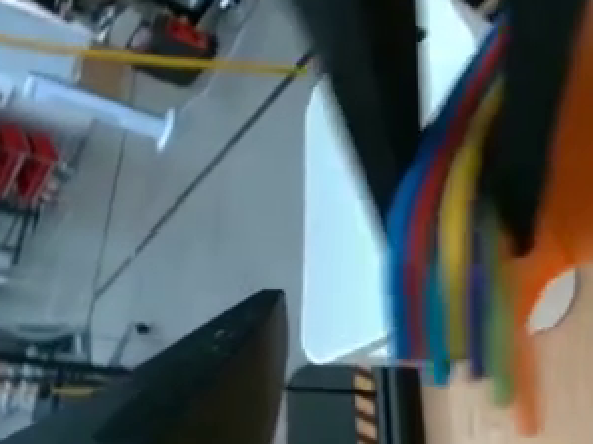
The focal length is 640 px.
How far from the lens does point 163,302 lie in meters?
3.682

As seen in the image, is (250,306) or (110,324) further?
(110,324)

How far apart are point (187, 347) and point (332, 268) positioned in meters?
0.286

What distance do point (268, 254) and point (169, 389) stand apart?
2.625 metres

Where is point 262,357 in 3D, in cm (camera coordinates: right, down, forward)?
(-0.4, 1.9, 9.1)

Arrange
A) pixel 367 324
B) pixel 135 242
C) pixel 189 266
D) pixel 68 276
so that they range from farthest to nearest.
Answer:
1. pixel 68 276
2. pixel 135 242
3. pixel 189 266
4. pixel 367 324

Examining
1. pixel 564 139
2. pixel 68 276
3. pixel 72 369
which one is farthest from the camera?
pixel 68 276

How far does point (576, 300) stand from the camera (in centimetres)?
29.5

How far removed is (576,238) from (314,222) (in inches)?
10.82

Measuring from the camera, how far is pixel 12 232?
548.3 cm

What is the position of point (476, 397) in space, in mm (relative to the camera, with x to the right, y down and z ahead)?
(98, 95, 338)

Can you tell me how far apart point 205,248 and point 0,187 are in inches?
106.53

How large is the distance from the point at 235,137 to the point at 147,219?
48.60 inches

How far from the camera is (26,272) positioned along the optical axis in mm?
5600

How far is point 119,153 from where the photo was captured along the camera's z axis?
5378mm

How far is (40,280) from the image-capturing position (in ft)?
17.845

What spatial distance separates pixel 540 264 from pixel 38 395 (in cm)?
304.6

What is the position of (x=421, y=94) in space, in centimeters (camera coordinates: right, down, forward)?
(2.2, -2.2, 10.8)

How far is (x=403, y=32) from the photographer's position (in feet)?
0.348

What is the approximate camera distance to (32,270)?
5.544m

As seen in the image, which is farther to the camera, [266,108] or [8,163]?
[8,163]

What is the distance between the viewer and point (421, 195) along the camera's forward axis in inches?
3.83

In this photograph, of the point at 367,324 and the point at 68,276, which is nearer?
the point at 367,324
